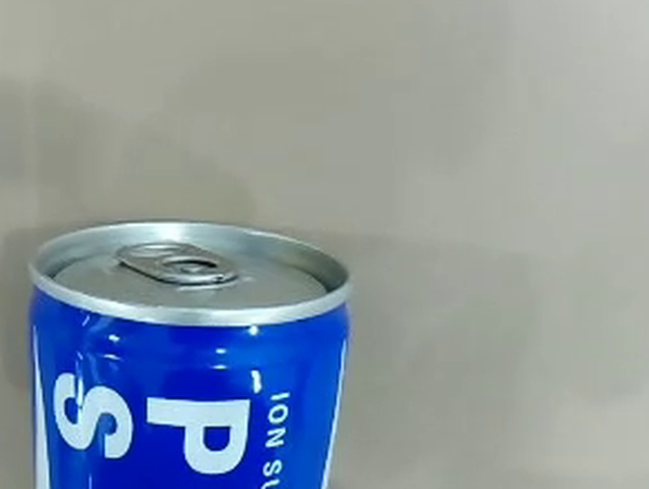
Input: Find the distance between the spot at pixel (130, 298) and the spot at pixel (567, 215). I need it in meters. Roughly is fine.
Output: About 0.09 m.
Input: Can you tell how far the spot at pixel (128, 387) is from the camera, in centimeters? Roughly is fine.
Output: About 11 cm.
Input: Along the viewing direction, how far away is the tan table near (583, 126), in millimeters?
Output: About 148 mm.
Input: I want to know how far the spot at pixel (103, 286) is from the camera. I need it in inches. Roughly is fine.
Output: About 4 in.
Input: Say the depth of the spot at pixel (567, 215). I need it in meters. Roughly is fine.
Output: About 0.15 m.
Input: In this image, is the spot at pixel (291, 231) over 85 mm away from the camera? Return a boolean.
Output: True
